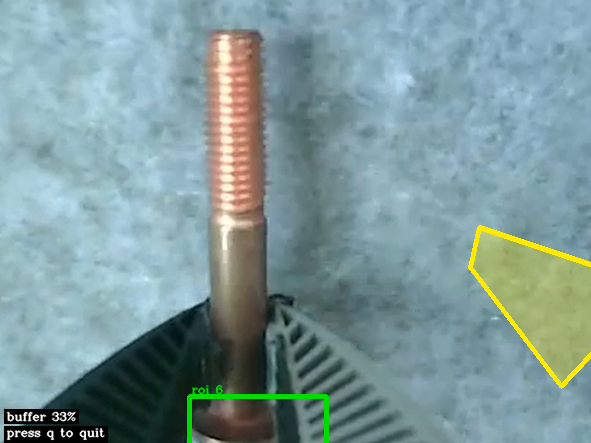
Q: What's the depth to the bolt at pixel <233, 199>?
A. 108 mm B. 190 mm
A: A
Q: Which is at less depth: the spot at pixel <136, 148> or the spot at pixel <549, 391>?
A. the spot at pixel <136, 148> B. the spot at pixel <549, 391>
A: A
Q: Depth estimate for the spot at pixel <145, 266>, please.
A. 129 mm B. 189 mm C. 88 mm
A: A
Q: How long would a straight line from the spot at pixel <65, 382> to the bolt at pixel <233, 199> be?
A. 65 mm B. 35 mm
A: A
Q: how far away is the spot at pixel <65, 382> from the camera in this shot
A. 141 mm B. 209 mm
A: A
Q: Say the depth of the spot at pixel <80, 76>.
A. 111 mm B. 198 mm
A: A
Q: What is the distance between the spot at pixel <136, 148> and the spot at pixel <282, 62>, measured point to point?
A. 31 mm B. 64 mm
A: A
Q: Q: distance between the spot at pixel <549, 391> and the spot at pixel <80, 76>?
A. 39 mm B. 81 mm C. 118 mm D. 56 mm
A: C
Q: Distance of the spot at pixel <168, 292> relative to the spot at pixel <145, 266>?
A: 8 mm.
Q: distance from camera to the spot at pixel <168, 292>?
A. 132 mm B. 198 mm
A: A
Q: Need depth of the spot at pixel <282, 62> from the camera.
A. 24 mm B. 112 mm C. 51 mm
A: B
